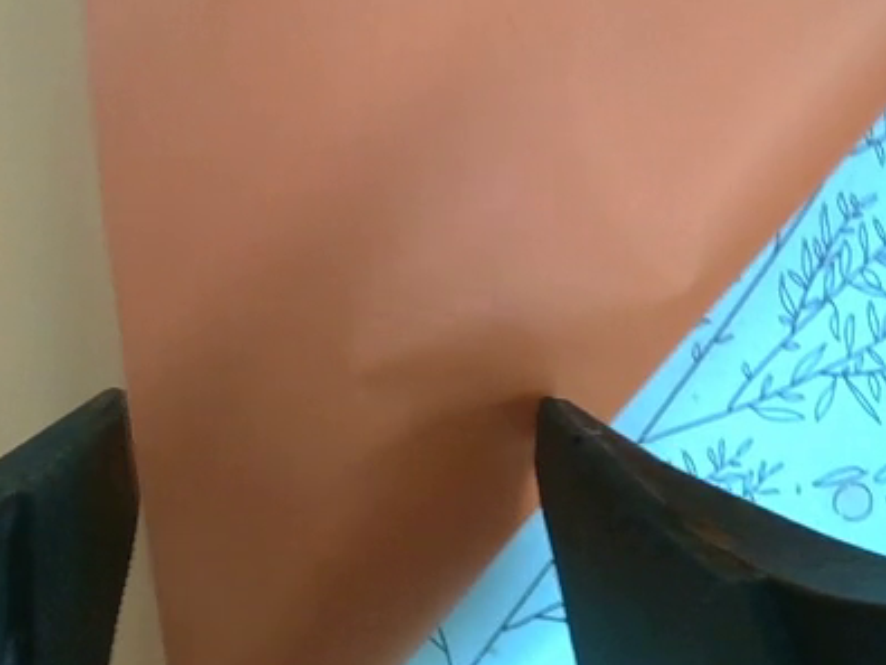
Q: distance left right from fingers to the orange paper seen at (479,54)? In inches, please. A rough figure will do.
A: right by 1 in
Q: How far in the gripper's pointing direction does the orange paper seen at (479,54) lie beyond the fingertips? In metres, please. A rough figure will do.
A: 0.05 m
